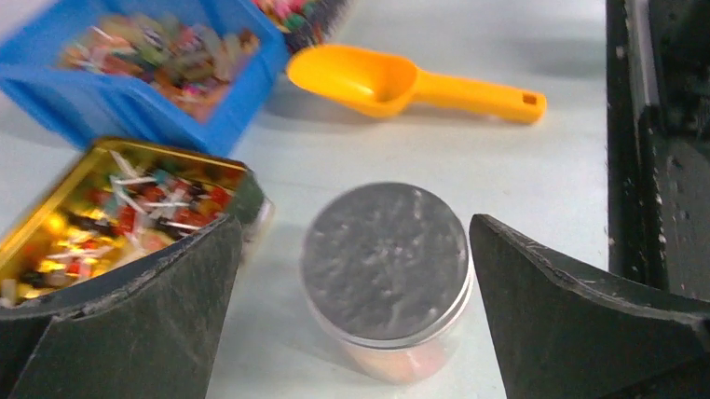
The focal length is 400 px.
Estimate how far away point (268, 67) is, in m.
0.40
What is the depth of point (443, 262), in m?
0.19
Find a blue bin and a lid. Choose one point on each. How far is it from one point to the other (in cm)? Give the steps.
Blue bin: pixel (87, 105), depth: about 34.8 cm
Lid: pixel (386, 256), depth: about 19.1 cm
Difference across the image: about 27.0 cm
Depth difference = 34.8 - 19.1 = 15.7 cm
Straight-line distance = sqrt(difference across the image^2 + depth difference^2) = sqrt(27.0^2 + 15.7^2) = 31.2 cm
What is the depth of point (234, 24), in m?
0.40
